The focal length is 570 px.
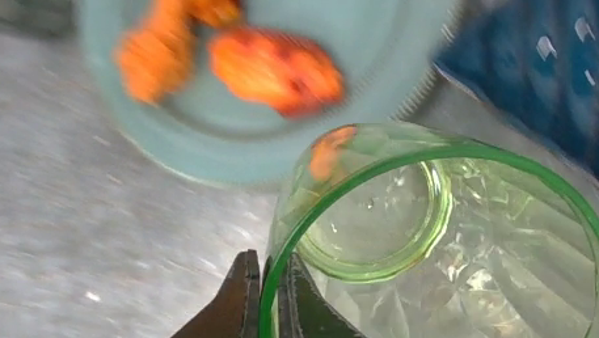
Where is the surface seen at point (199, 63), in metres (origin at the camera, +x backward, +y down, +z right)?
(-0.324, -0.060, -0.057)

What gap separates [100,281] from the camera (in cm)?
33.9

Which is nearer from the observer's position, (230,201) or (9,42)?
(230,201)

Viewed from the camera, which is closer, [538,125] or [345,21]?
[538,125]

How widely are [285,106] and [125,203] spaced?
0.12 meters

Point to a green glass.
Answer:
(459, 262)

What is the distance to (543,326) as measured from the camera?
157 mm

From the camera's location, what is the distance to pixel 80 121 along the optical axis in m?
0.35

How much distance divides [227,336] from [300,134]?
217 mm

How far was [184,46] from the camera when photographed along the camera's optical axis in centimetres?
30.7

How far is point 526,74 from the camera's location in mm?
272

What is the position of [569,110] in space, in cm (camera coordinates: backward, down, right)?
(-26.8, -2.7, 12.5)

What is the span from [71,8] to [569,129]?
292 millimetres

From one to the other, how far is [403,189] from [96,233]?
233mm

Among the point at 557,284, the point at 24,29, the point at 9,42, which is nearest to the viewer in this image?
the point at 557,284

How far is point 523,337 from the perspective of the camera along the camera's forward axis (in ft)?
0.52

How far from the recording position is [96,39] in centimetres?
33.5

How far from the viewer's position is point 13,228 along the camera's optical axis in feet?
1.18
